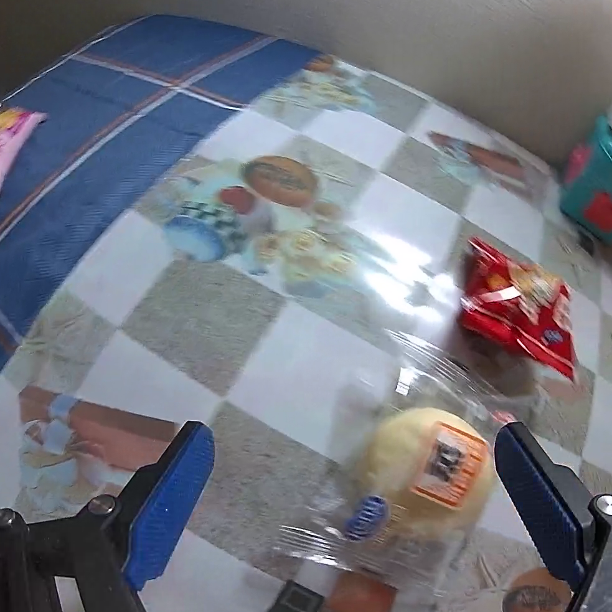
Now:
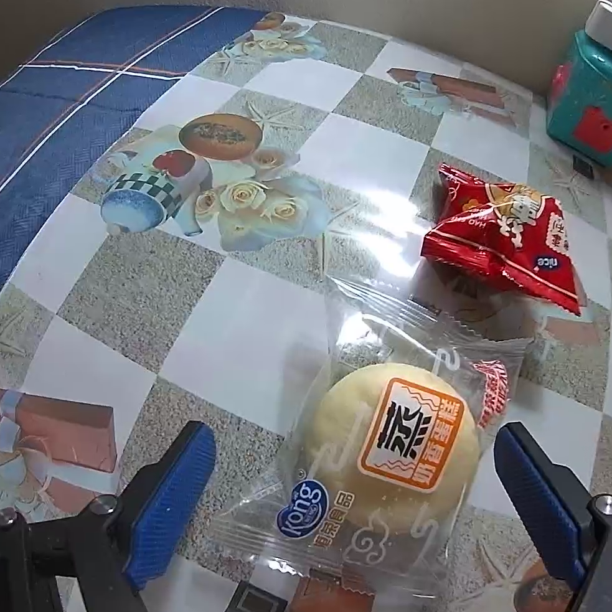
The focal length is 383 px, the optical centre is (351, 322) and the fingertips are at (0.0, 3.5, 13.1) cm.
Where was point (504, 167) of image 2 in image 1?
[521, 240]
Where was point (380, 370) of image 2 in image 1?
[425, 414]
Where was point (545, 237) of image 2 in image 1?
[554, 315]
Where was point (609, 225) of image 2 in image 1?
[603, 299]
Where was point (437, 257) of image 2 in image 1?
[471, 327]
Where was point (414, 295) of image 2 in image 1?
[445, 352]
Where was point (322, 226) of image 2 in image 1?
[371, 282]
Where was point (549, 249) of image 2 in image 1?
[556, 326]
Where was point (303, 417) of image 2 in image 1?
[356, 446]
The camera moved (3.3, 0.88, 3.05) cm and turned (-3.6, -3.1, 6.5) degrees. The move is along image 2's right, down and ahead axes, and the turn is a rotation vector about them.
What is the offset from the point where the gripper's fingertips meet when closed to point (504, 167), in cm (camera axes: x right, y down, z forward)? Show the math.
In image 1: (521, 240)
Lens distortion: large, but it has little effect on this depth
Without the rotation = (521, 240) rotated by (3.6, 3.1, -6.5) degrees = (537, 191)
Shift in x = 537 - 504 = 33 px
Pixels from centre = 537 - 351 = 186 px
Depth = (focal length * move right - pixels from centre * move ahead) / shift = (383 * 3.3 - 186 * 3.05) / 33 = (1263.9 - 567.3) / 33 = 696.6 / 33 = 21.1 cm
Right of the camera: about 9.5 cm
Down from the camera: about -9.6 cm
Offset = (right, down, depth) - fingertips = (9.5, -9.6, 21.1) - (0.0, 3.5, 13.1) = (9.5, -13.1, 8.0) cm
Between the fingers? no
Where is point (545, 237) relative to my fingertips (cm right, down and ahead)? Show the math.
In image 1: (554, 315)
Lens distortion: too large to triangulate
Depth by eye: about 14.4 cm
Right of the camera: about 8.1 cm
Down from the camera: about -3.6 cm
Offset = (right, down, depth) - fingertips = (8.1, -3.6, 14.4) - (0.0, 3.5, 13.1) = (8.1, -7.1, 1.3) cm
Between the fingers? no
